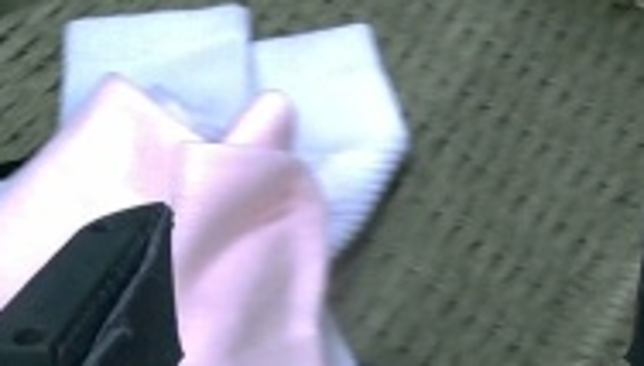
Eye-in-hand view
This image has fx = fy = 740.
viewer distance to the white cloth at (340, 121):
0.275 metres
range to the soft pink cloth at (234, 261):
0.194 metres
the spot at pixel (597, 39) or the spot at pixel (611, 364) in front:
the spot at pixel (611, 364)
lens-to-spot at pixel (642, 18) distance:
0.322 metres
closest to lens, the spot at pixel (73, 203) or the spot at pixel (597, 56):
the spot at pixel (73, 203)
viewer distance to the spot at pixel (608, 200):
0.280 metres
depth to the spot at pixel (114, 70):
0.276 metres
